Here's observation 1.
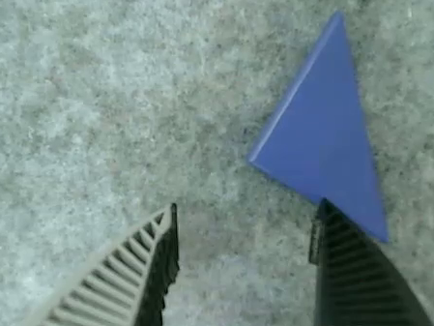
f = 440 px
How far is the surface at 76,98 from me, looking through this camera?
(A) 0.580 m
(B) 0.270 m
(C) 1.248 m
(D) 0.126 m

(D) 0.126 m

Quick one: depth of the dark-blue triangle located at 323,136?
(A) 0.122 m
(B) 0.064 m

(A) 0.122 m

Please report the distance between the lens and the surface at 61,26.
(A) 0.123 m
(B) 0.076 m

(A) 0.123 m

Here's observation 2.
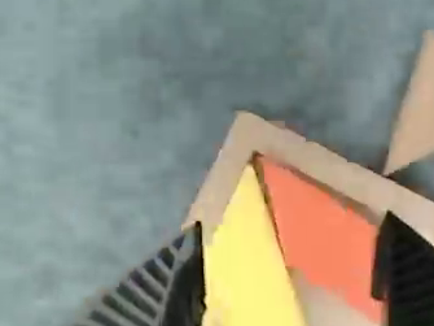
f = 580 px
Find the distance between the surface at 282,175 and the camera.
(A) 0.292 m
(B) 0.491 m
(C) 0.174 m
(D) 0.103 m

(C) 0.174 m

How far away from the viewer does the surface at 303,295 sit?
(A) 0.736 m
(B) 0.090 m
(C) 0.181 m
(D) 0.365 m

(C) 0.181 m

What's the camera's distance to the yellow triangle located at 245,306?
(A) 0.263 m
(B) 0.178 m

(B) 0.178 m

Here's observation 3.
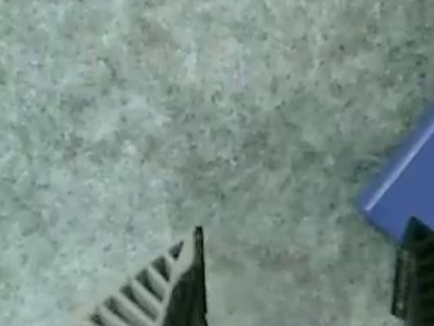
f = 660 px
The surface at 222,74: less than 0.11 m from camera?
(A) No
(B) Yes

(A) No

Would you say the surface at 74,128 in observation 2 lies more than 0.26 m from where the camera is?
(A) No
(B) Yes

(A) No

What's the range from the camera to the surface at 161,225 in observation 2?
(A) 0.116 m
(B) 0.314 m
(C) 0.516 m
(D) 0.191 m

(D) 0.191 m

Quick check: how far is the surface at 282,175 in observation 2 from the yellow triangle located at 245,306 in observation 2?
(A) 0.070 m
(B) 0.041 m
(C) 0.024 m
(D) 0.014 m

(B) 0.041 m

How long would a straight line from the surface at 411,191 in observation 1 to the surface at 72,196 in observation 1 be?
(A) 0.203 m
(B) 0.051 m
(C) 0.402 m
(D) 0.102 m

(D) 0.102 m

